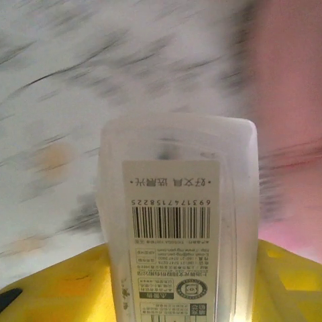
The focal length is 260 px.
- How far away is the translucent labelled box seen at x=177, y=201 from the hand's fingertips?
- approx. 35 millimeters
